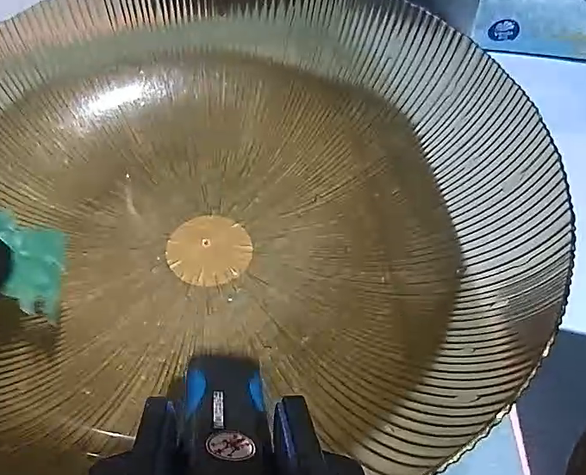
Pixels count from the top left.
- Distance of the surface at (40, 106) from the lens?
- 0.236 meters
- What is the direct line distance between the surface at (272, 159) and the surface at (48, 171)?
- 0.109 meters
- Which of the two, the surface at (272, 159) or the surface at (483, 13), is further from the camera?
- The surface at (483, 13)
